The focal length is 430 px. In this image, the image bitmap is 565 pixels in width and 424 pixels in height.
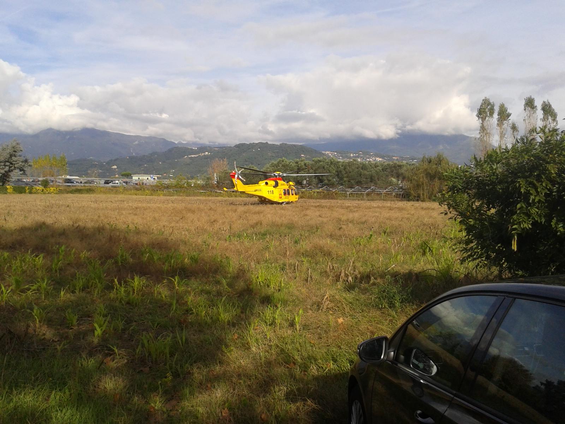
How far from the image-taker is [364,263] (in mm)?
9508

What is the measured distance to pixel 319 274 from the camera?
28.0 ft

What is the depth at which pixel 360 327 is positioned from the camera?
5746mm

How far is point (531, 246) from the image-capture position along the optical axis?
18.4 feet

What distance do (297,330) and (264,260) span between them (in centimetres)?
445

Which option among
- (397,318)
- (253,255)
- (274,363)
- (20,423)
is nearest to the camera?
(20,423)

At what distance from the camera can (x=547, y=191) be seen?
505 centimetres

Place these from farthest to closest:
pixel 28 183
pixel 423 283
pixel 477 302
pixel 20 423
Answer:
pixel 28 183
pixel 423 283
pixel 20 423
pixel 477 302

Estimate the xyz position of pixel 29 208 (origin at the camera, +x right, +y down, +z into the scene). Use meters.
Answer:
(-14.28, -0.19, 24.36)

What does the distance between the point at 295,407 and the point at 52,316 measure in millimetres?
3928

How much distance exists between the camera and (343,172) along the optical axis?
71500 mm

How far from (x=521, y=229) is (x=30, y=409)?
18.2 feet

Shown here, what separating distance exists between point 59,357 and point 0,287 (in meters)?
2.94

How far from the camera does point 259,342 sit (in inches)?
209

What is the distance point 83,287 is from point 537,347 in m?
7.04

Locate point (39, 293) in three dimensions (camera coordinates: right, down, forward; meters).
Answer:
(-3.85, 1.28, 6.84)

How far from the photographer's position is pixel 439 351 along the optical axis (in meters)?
2.32

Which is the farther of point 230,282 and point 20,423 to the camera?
point 230,282

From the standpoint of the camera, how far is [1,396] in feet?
13.1

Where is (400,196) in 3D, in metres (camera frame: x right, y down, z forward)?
(14.09, -1.87, 51.47)

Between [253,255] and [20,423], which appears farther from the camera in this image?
[253,255]

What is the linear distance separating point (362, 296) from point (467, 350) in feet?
16.3
